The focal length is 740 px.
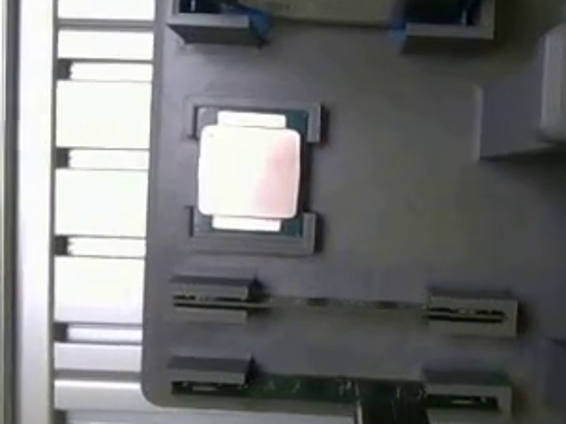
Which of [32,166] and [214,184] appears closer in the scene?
[214,184]

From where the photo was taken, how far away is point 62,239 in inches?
13.48

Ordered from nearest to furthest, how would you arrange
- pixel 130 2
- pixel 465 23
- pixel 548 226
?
1. pixel 465 23
2. pixel 548 226
3. pixel 130 2

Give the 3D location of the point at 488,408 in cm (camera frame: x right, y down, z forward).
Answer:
(8.5, 8.1, 30.1)

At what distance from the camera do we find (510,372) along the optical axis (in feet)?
1.039

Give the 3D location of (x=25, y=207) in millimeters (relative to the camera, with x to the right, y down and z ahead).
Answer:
(-116, -2, 341)

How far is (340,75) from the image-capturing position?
0.319 meters

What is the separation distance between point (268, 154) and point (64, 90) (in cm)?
10.1

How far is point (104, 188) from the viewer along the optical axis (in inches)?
13.25

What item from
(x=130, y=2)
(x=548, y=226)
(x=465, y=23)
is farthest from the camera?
(x=130, y=2)

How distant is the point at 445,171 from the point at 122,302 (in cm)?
15.5

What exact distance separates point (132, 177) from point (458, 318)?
0.510 ft

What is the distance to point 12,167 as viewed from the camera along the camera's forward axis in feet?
1.123

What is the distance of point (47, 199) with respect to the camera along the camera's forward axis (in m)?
0.339

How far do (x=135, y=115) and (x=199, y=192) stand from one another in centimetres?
5.1

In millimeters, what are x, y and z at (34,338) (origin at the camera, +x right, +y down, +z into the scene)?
(-113, 58, 342)

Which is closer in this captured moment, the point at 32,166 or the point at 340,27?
the point at 340,27

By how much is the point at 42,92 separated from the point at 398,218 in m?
0.169

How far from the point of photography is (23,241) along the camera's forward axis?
34.1 cm

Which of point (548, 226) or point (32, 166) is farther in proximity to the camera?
point (32, 166)

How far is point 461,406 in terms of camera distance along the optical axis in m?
0.304

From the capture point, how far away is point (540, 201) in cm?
31.3

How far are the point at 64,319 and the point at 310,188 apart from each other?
12.7cm
